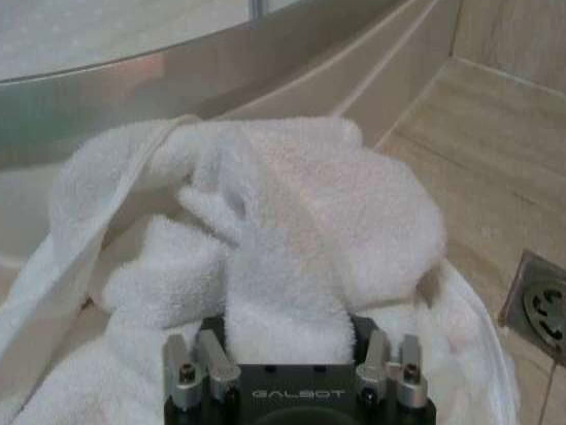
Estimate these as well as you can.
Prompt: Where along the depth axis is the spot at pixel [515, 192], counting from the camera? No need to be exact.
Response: Roughly 47cm from the viewpoint.

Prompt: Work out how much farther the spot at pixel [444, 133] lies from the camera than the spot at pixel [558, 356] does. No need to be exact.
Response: By about 20cm.

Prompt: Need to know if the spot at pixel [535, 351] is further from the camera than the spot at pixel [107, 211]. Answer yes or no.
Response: yes

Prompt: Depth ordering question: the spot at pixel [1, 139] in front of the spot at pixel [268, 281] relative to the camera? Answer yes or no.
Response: no

